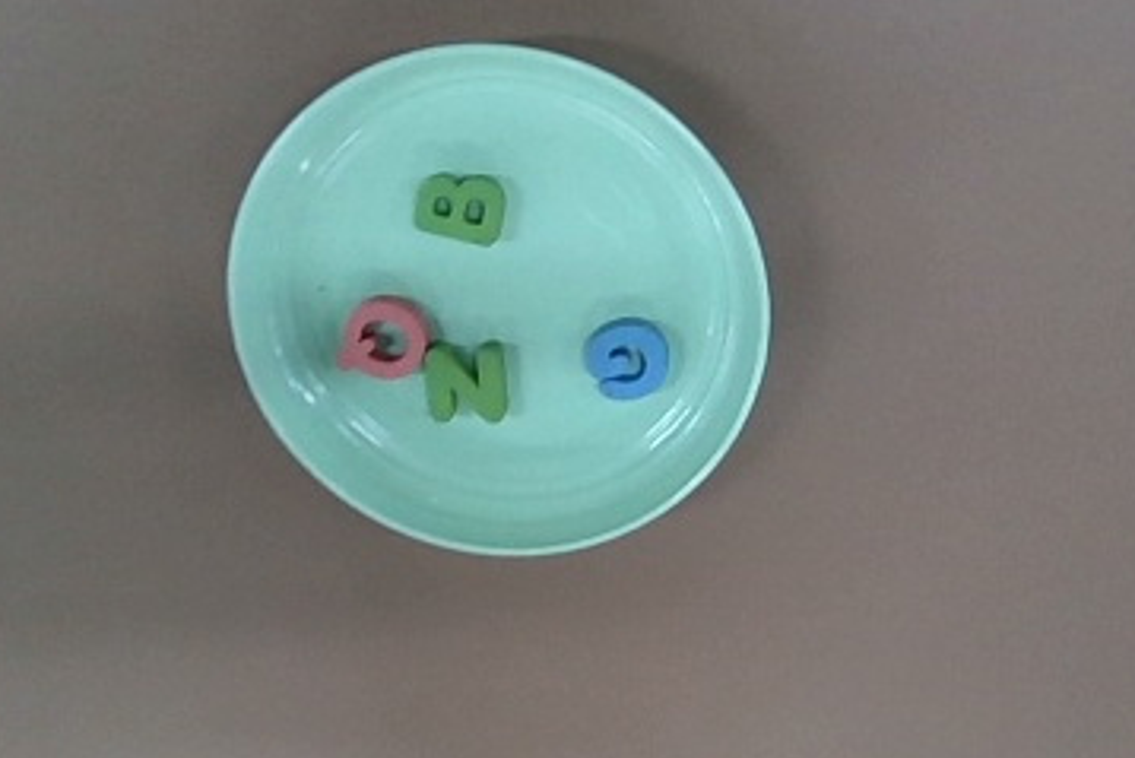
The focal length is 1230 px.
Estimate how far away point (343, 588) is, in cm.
52.4
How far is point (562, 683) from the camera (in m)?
0.539
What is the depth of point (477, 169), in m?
0.448
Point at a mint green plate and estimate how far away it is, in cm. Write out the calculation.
Pixel: (626, 226)
Opposite edges: (229, 299), (768, 299)
Size in pixels = 768 − 229 = 539 px
Real size ≈ 19.7 cm
Distance = focal length × real size / size in pixels = 1230 × 19.7 / 539 = 45.0 cm
